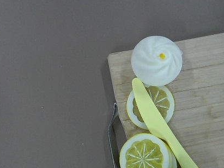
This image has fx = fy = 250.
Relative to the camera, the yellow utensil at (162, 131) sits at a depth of 305 mm.
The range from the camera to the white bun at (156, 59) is 282 mm.
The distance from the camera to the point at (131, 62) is 301 mm.
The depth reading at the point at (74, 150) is 317 mm.
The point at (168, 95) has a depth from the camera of 314 mm.
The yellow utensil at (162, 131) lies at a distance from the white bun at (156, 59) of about 86 mm.
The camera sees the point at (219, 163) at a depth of 318 mm.
